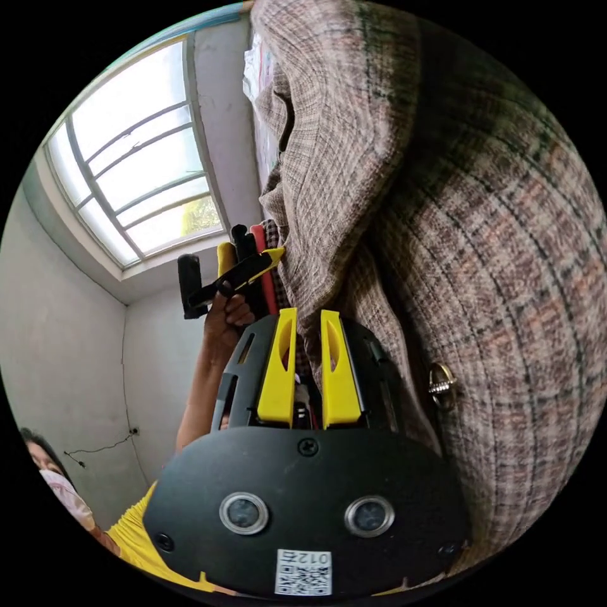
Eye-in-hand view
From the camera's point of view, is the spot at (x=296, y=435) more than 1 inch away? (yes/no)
yes

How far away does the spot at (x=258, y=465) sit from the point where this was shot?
about 1.5 inches

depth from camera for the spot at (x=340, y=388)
about 2.7 inches

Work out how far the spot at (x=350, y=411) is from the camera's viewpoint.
about 2.4 inches

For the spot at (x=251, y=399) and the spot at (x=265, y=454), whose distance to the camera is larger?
the spot at (x=251, y=399)

